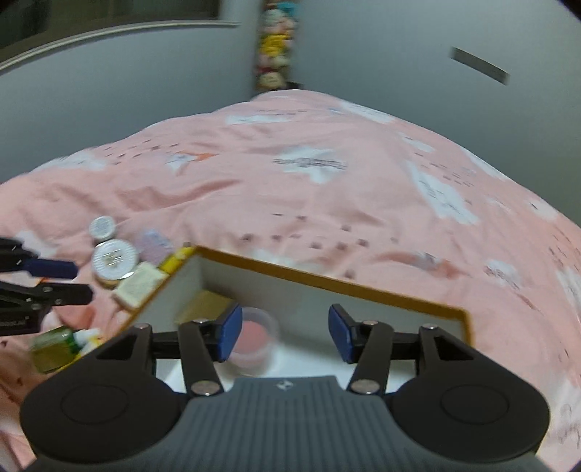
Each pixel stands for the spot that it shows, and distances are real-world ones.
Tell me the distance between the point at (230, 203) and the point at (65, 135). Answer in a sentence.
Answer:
The Euclidean distance from the point at (230, 203) to the point at (65, 135) measures 117.0cm.
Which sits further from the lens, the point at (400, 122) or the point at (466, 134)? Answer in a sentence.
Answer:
When the point at (466, 134) and the point at (400, 122) are compared by camera distance, the farther is the point at (466, 134).
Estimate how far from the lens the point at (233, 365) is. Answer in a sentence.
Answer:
Looking through the camera, the point at (233, 365) is about 27.3cm away.
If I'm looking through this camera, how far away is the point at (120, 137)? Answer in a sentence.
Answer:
From the lens, the point at (120, 137) is about 120.8cm away.
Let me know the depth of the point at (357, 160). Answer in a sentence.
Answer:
Seen from the camera, the point at (357, 160) lies at a depth of 56.3cm.
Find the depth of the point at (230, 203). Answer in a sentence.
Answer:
The distance from the camera to the point at (230, 203) comes out to 43.0cm.
